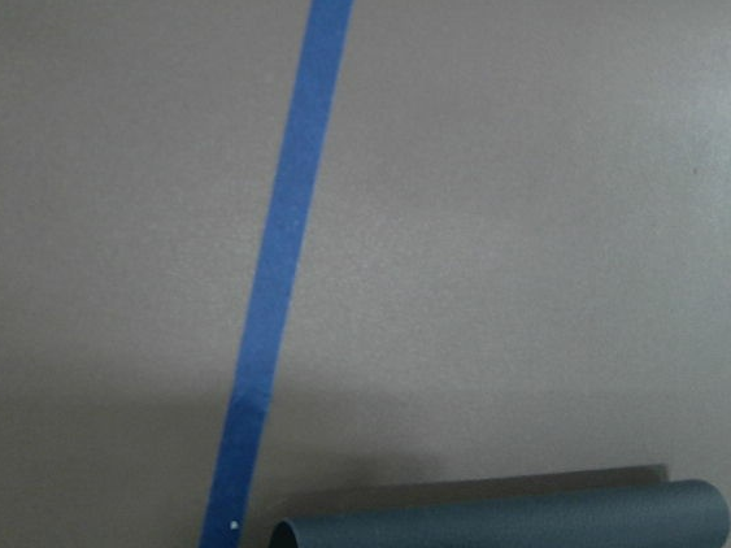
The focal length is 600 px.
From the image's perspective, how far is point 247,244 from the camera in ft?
0.519

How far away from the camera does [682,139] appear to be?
21.9cm

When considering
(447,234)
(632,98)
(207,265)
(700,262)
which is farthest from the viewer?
(700,262)

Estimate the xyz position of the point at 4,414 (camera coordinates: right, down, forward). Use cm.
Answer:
(-8.3, 3.2, 13.9)

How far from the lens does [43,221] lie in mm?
137

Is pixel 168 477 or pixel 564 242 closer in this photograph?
pixel 168 477

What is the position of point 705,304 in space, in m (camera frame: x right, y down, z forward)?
(0.133, 0.012, 0.231)

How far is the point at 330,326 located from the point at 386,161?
0.163 feet

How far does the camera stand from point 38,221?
137 mm

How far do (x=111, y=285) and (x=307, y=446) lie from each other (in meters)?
0.069

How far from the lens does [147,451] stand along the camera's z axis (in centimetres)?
15.4

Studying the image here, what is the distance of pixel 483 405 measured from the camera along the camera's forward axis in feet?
0.638

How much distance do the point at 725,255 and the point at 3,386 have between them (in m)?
0.246

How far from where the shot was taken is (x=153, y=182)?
14.7 centimetres

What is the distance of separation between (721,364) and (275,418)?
18.1 cm

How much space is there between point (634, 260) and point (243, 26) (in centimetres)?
15.4

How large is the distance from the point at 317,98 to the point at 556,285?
0.101m

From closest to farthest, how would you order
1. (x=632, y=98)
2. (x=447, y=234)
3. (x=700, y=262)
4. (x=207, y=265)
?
(x=207, y=265)
(x=447, y=234)
(x=632, y=98)
(x=700, y=262)

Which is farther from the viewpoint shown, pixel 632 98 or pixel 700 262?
pixel 700 262

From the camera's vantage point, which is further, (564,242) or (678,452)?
(678,452)

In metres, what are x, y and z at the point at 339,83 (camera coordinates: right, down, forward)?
(-0.007, -0.052, 0.163)

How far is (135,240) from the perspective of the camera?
0.480ft

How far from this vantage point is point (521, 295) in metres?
0.196
